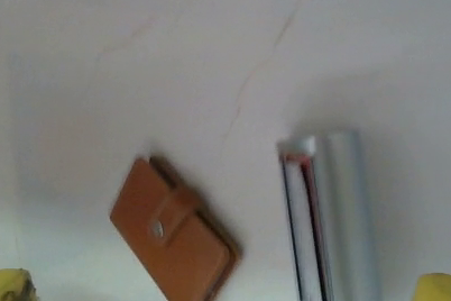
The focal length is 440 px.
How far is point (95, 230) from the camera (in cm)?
40.7
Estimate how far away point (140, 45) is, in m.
0.344
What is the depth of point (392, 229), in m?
0.223
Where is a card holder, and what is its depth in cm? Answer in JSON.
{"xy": [160, 217], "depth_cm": 30.9}
